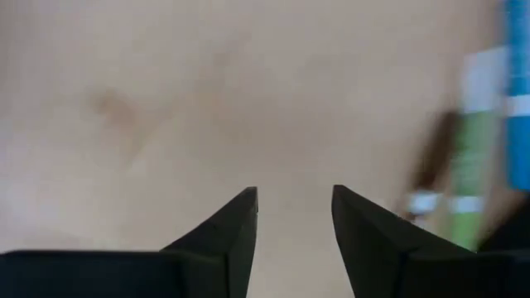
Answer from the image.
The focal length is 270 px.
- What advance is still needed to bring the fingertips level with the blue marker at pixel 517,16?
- 0.07 meters
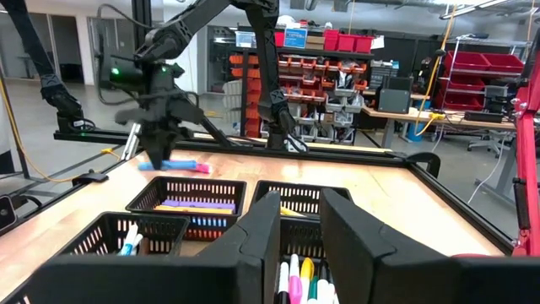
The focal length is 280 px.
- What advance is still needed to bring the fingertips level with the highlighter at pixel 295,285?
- 0.13 meters
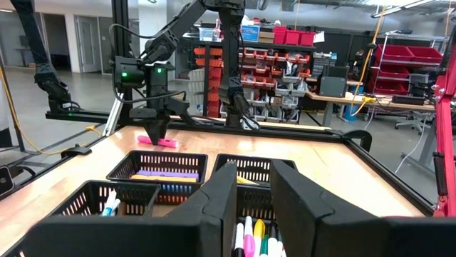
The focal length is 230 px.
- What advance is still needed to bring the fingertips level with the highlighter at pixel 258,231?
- 0.16 meters
